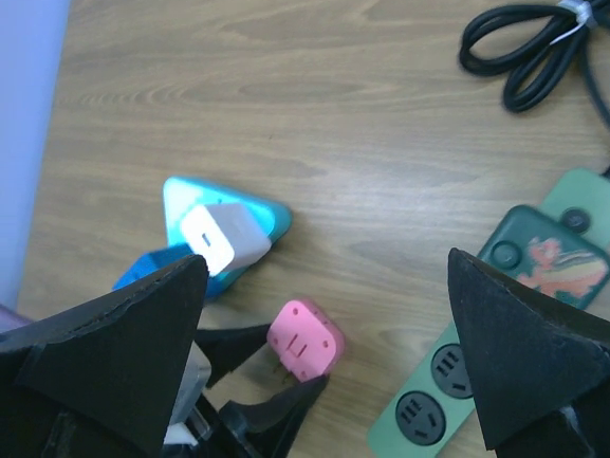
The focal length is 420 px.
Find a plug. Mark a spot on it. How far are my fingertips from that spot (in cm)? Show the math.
Where the fingertips would meet: at (325, 261), depth ≈ 14.9 cm
Plug: at (309, 344), depth ≈ 35.6 cm
Ahead = object depth − fingertip depth = 35.6 − 14.9 = 20.7 cm
Right of the fingertips ≈ -2.1 cm
Down from the fingertips ≈ 9.8 cm
Straight-line distance = √(ahead² + right² + down²) = √(20.7² + (-2.1)² + 9.8²) = 23.0 cm
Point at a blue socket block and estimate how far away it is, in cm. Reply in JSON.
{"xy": [184, 194], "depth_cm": 40.7}
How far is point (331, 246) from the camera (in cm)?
37.5
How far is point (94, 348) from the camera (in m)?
0.08
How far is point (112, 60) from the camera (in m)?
0.58
